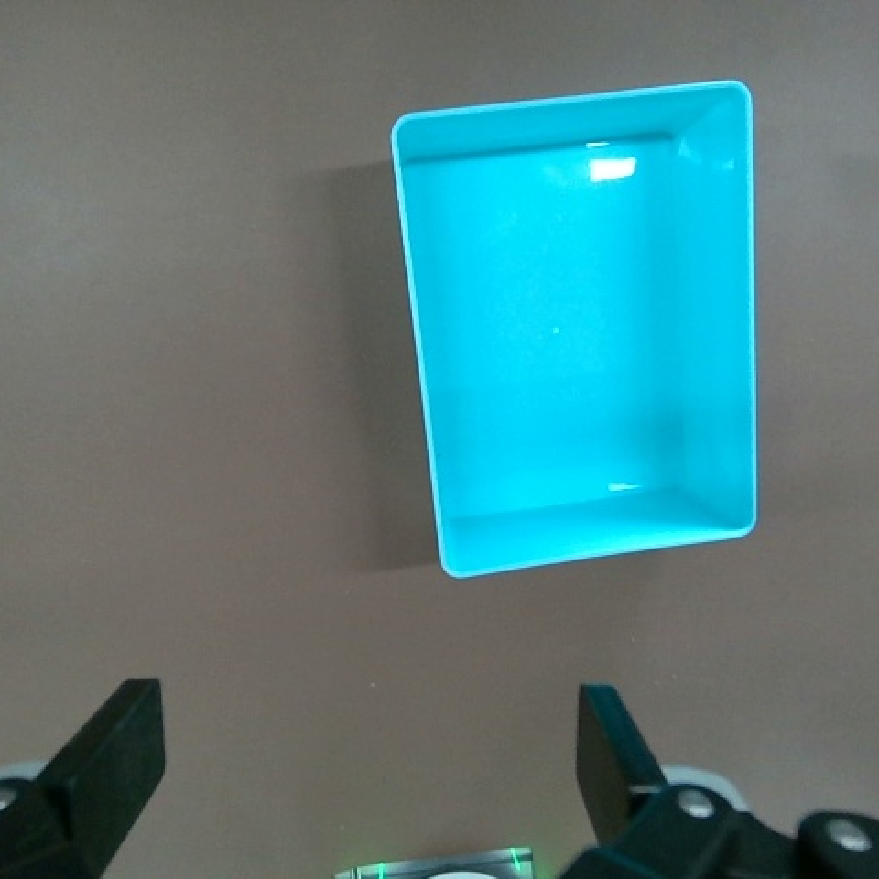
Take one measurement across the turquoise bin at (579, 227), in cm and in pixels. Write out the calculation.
True size ≈ 25.5 cm
Opposite edges: (416, 346), (753, 312)
Size in pixels = √((753 - 416)² + (346 - 312)²) = 339 px
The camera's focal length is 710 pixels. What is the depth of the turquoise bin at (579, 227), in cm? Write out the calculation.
Distance from the camera = focal length × true size / size in pixels = 710 × 25.5 / 339 = 53.4 cm
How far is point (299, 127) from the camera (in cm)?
54.2
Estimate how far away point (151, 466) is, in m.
0.59
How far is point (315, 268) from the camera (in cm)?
56.5
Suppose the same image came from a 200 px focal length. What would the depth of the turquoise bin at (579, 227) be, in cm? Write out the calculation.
Distance from the camera = focal length × true size / size in pixels = 200 × 25.5 / 339 = 15.0 cm
